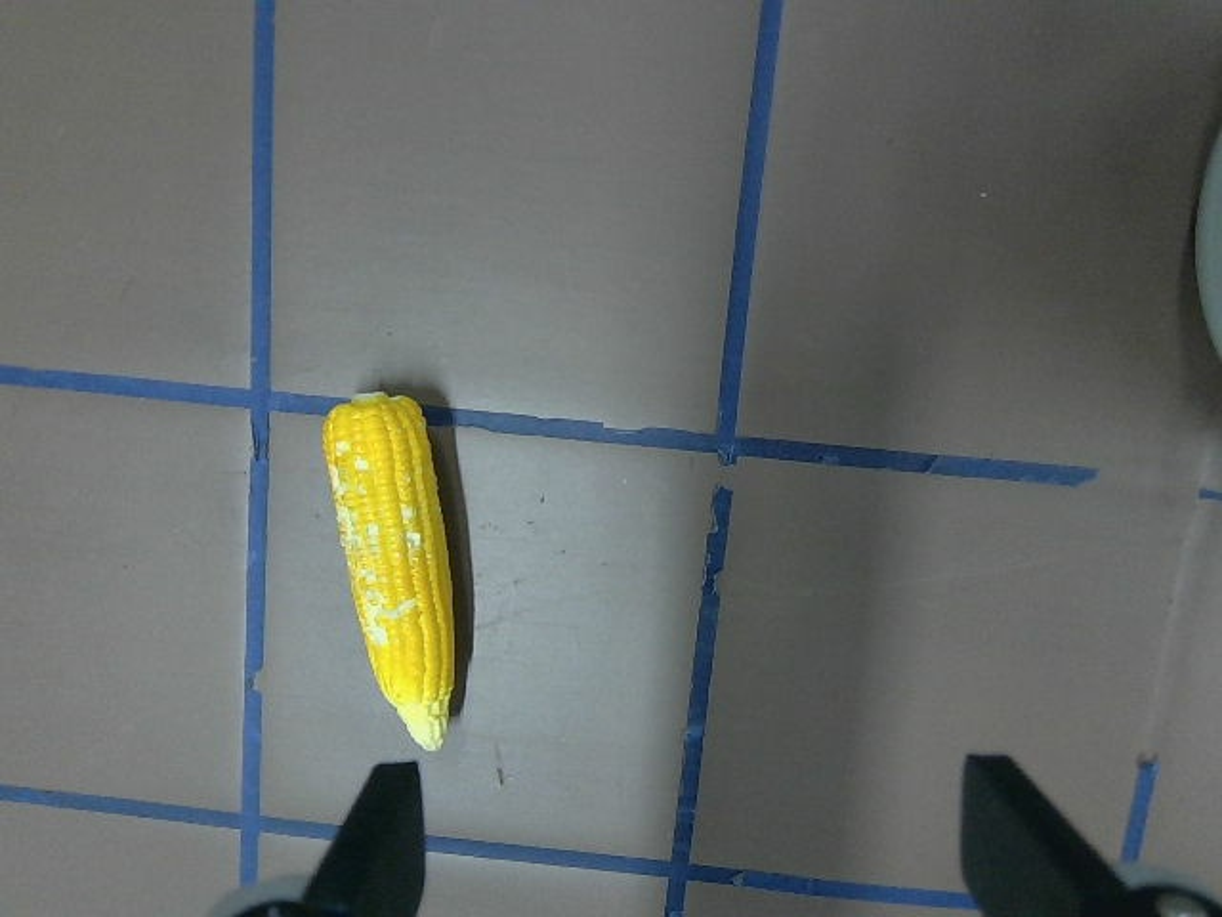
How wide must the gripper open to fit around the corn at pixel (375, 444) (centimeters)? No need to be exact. 5 cm
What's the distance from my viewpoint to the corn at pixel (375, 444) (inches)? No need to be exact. 16 in
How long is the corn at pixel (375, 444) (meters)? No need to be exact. 0.18 m
